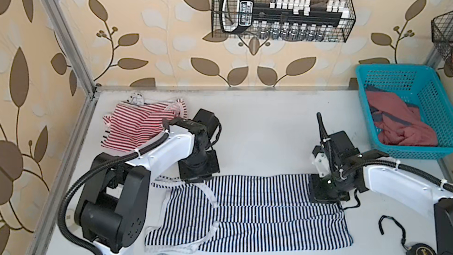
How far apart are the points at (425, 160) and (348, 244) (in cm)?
38.0
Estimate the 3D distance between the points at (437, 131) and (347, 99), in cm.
29.2
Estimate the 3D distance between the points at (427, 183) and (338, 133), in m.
0.247
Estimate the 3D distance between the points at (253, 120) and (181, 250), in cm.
53.6
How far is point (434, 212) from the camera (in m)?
0.490
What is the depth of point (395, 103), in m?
1.160
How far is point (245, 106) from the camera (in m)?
1.240
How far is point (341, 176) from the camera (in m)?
0.692
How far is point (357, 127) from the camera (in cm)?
111.5
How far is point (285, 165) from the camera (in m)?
1.037
